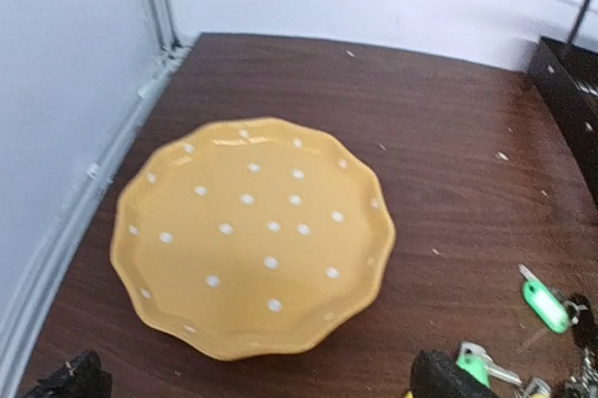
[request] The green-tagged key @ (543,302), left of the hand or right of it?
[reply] right
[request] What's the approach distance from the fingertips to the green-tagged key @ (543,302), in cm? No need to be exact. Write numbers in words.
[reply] nine centimetres
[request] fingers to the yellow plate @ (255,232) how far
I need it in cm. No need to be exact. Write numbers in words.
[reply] seventeen centimetres
